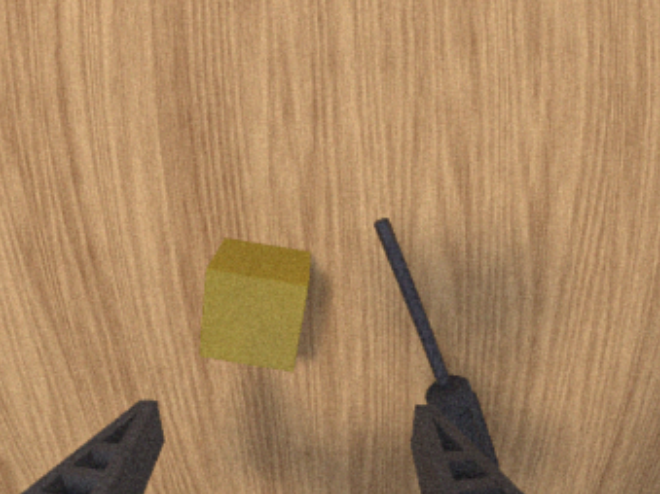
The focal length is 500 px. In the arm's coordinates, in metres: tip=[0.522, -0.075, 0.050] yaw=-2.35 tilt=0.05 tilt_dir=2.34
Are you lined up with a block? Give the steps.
Block: at (254, 304)
Going straight down, the gripper lands at: (295, 329)
Error right in the image ≈ -0.015 m
Error up in the image ≈ 0.009 m
Image right, in the arm's axes = (cos(yaw), sin(yaw)) = (cos(-2.35), sin(-2.35)) = (-0.703, -0.711)
Image up, in the arm's axes = (-sin(yaw), cos(yaw)) = (0.711, -0.703)
Move = error right × image right + error up × image up = -0.015 × (-0.703, -0.711) + 0.009 × (0.711, -0.703) = (0.017, 0.004) m
Goal = tip + move = (0.522, -0.075) + (0.017, 0.004) = (0.539, -0.071) m
Distance to move = √(0.017² + 0.004²) = 0.017 m
Lined up (within 0.02 m)? 0.017 < 0.02, so yes
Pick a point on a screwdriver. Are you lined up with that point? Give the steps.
Screwdriver: at (446, 388)
Going straight down, the gripper lands at: (295, 329)
Error right in the image ≈ 0.064 m
Error up in the image ≈ -0.042 m
Image right, in the arm's axes = (cos(yaw), sin(yaw)) = (cos(-2.35), sin(-2.35)) = (-0.703, -0.711)
Image up, in the arm's axes = (-sin(yaw), cos(yaw)) = (0.711, -0.703)
Move = error right × image right + error up × image up = 0.064 × (-0.703, -0.711) + (-0.042) × (0.711, -0.703) = (-0.075, -0.016) m
Goal = tip + move = (0.522, -0.075) + (-0.075, -0.016) = (0.447, -0.091) m
Distance to move = √((-0.075)² + (-0.016)²) = 0.077 m
Lined up (within 0.02 m)? 0.077 ≥ 0.02, so no
